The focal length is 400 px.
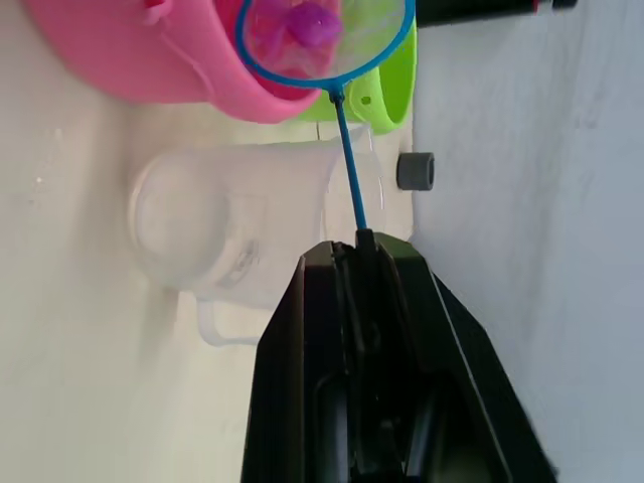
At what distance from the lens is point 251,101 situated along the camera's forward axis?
0.528 ft

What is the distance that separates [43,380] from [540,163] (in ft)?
2.276

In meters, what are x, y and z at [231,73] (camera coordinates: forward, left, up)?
(0.149, 0.034, 0.063)

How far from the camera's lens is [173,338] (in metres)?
0.218

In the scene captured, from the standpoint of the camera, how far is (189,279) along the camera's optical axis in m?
0.190

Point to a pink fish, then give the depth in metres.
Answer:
(311, 21), 0.163 metres

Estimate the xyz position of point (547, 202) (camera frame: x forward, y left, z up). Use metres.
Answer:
(0.653, -0.377, 0.060)

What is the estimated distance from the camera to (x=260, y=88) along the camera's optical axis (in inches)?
6.37

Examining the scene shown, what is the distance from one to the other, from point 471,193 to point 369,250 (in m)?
0.673

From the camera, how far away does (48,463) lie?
0.541 feet

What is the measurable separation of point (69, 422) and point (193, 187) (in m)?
0.118

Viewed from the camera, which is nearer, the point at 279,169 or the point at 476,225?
the point at 279,169

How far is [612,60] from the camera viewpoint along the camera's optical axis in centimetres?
55.0

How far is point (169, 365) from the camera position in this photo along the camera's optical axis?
0.718 feet

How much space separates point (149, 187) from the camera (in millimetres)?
195

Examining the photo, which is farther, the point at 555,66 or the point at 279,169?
the point at 555,66

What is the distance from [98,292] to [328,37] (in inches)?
5.98
